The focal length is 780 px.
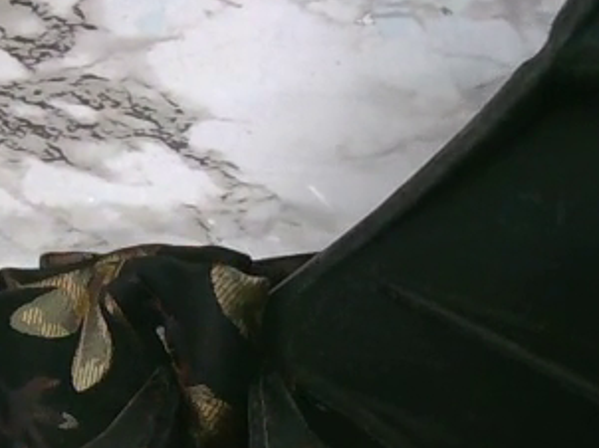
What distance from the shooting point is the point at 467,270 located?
0.363 feet

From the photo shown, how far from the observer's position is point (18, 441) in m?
0.148

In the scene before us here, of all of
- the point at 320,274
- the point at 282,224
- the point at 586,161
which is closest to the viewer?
the point at 586,161

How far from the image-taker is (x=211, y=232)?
178 millimetres

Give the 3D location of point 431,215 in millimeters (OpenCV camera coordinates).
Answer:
(19, -1, 115)

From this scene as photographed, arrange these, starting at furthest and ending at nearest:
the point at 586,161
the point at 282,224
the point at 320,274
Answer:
the point at 282,224, the point at 320,274, the point at 586,161

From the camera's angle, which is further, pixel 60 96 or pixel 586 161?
pixel 60 96

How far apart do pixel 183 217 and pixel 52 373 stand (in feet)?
0.164

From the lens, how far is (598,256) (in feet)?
0.317

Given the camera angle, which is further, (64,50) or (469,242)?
(64,50)

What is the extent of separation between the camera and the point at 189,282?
0.131m

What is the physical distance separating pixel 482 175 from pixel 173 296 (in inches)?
2.19

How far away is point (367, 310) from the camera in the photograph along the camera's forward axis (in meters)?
0.125

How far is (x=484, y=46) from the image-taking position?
177 millimetres

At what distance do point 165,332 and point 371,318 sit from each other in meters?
0.037

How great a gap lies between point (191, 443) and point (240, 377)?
0.60 inches

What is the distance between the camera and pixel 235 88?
0.182 meters

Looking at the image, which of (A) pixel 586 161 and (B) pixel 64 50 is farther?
(B) pixel 64 50

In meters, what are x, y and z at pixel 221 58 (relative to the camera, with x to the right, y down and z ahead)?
(-0.018, -0.038, 0.184)

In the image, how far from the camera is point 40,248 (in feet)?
0.595

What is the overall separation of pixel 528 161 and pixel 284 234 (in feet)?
0.265

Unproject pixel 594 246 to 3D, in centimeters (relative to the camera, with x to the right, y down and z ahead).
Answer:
(3.6, 0.3, 9.7)

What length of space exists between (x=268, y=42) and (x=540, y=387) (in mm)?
109
